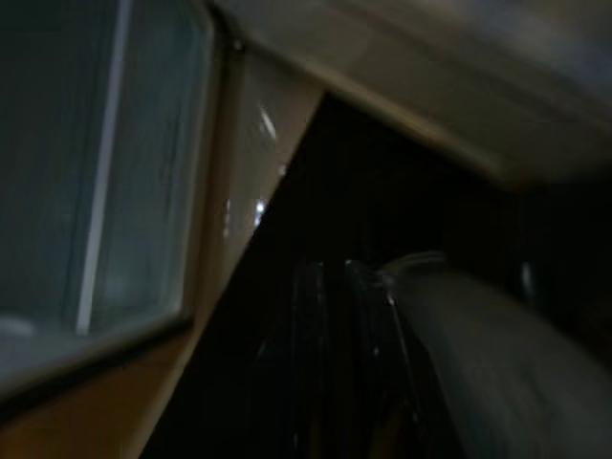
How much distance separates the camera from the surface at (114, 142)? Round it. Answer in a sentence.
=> The range from the camera to the surface at (114, 142) is 43 centimetres.
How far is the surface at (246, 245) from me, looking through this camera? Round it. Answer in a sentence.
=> The surface at (246, 245) has a depth from the camera of 68 centimetres.
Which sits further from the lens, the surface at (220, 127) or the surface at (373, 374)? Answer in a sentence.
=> Of the surface at (373, 374) and the surface at (220, 127), the camera is farther from the surface at (220, 127).
